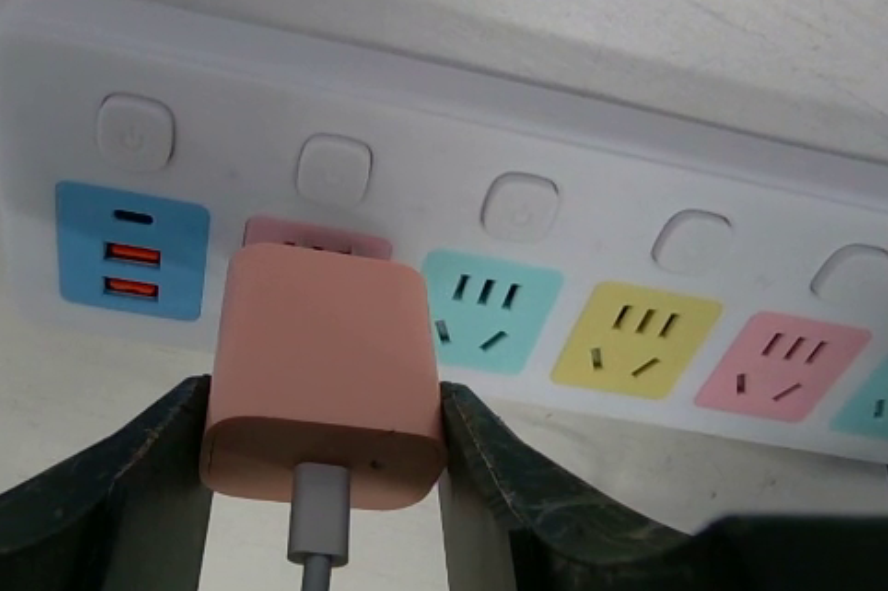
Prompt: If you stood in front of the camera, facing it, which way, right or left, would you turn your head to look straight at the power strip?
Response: left

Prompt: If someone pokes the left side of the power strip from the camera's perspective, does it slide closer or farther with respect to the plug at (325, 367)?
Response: farther

